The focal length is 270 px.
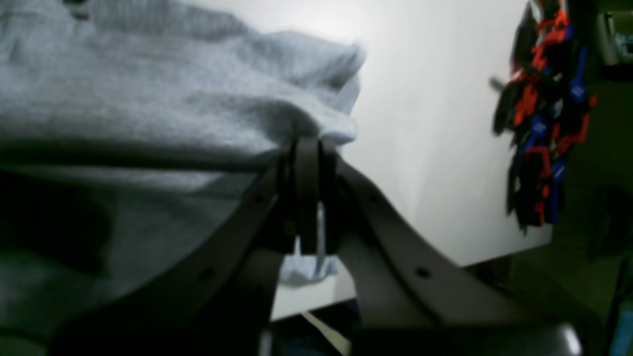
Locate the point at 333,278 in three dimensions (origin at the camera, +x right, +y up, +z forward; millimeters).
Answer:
(16, -101, 274)

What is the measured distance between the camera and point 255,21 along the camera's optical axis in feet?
0.65

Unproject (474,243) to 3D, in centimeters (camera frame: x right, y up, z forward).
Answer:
(27.1, -11.3, 46.7)

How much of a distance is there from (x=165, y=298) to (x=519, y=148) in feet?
2.05

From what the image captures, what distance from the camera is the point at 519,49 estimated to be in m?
0.47

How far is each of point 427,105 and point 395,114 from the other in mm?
65

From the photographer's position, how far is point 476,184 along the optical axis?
1.473ft

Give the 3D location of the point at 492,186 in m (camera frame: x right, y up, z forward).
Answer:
(0.314, -0.015, 0.486)

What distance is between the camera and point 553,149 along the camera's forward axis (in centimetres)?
51.6

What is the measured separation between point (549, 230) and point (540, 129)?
15.57 inches

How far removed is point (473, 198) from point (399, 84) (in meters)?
0.26

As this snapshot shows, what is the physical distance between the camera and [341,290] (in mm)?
283

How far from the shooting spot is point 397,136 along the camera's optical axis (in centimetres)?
31.5

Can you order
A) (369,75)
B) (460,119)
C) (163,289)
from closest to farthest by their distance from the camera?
(163,289)
(369,75)
(460,119)

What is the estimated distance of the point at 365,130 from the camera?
28.2 cm

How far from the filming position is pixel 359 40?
265 mm

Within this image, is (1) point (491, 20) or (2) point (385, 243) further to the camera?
(1) point (491, 20)

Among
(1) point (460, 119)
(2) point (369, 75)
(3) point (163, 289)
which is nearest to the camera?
(3) point (163, 289)

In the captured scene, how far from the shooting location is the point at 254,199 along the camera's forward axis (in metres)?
0.09

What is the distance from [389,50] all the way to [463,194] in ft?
0.85

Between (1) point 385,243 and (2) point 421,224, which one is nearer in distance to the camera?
(1) point 385,243
